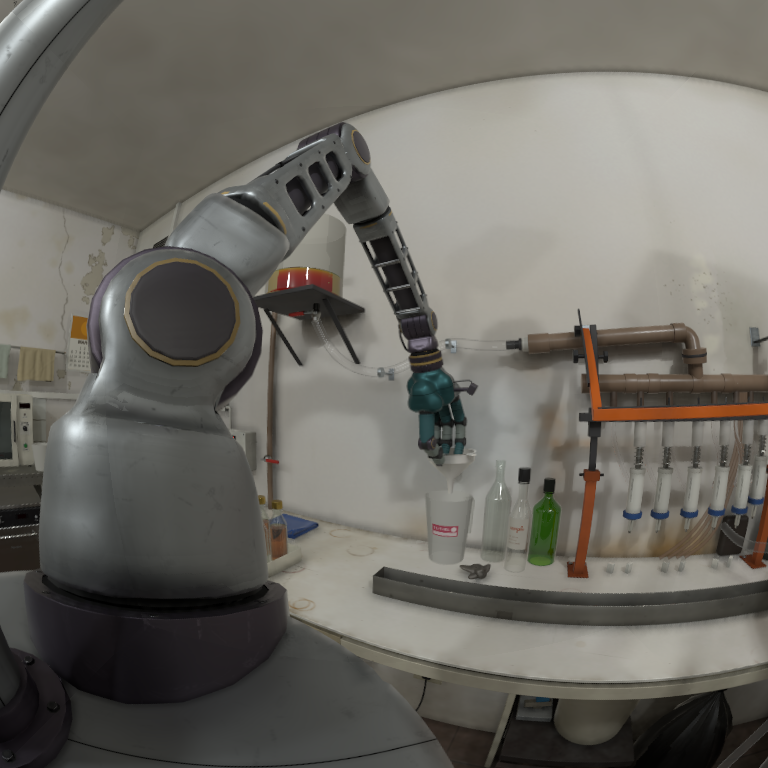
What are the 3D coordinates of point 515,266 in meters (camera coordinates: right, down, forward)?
(0.414, -0.370, 1.022)

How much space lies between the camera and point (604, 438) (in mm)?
880

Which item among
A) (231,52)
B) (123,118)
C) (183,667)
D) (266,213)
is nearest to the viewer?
(183,667)

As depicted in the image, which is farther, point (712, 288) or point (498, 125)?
point (498, 125)

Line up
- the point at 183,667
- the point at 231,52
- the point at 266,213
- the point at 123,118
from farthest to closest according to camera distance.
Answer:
the point at 123,118, the point at 231,52, the point at 266,213, the point at 183,667

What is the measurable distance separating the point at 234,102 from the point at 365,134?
646 mm

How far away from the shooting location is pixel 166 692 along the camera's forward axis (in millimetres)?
95

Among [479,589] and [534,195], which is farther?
[534,195]

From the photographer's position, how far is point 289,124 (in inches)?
54.19

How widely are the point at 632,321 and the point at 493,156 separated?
2.459ft

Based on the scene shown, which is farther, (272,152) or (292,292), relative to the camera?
(272,152)

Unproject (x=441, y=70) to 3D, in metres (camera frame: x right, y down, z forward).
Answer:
(0.234, -1.277, 1.033)

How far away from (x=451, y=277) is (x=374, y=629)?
1021 millimetres

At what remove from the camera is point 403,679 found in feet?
3.587

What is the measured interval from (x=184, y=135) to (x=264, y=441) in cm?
162.9

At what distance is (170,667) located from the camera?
10.3 cm

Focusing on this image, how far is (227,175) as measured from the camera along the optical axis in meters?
1.751

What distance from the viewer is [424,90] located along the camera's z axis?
116.2cm

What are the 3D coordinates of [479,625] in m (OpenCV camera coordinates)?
(0.199, 0.504, 0.603)

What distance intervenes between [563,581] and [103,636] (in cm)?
97.2

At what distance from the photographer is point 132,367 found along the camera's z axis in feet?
0.558

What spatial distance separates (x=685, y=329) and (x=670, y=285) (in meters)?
0.178

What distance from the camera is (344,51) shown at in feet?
3.087
